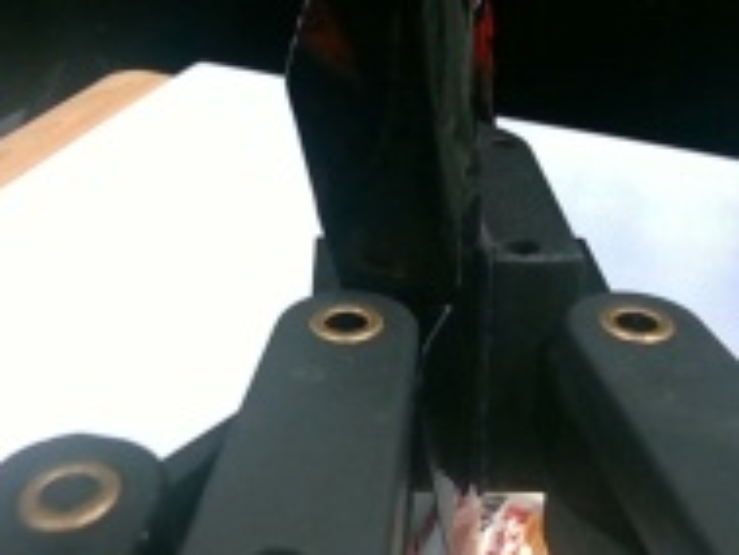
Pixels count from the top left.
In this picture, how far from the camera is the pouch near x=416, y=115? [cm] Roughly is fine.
8 centimetres

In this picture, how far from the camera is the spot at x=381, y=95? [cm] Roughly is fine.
8 centimetres

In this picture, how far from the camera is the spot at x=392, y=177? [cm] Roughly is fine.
9 centimetres

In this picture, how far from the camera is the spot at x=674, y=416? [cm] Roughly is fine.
6 centimetres

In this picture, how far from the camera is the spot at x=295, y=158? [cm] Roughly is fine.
56 centimetres

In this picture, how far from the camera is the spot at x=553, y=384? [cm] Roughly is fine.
8 centimetres

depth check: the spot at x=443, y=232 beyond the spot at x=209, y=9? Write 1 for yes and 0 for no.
0

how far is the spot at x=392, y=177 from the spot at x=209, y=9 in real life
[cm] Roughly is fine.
140 centimetres

